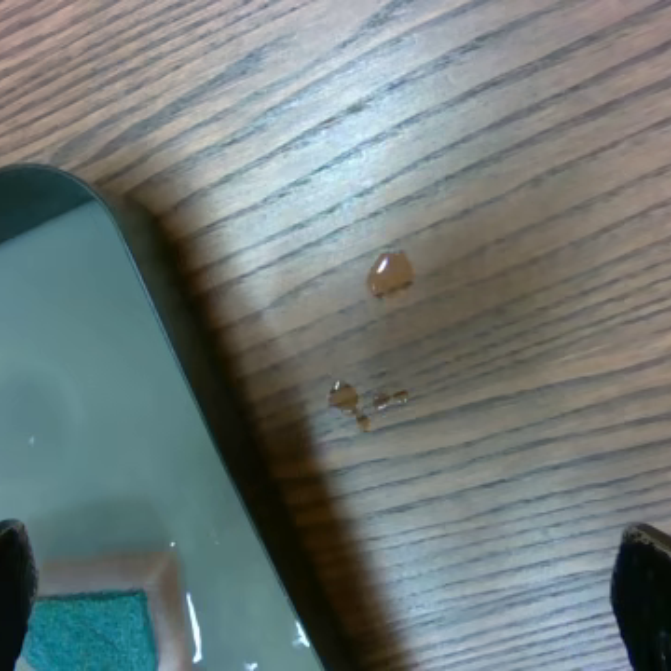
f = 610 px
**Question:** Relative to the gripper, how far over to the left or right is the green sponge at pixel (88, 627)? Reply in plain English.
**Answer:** With respect to the gripper tips, the lateral displacement of the green sponge at pixel (88, 627) is 0.075 m to the left.

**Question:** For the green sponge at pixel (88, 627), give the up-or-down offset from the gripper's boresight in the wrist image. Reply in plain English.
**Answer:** In the gripper's frame, the green sponge at pixel (88, 627)'s up/down displacement from the approach line is 0.095 m down.

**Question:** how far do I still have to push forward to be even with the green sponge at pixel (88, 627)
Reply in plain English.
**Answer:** Along the gripper's pointing direction, the green sponge at pixel (88, 627) lies ahead of the fingertips by 0.064 m.

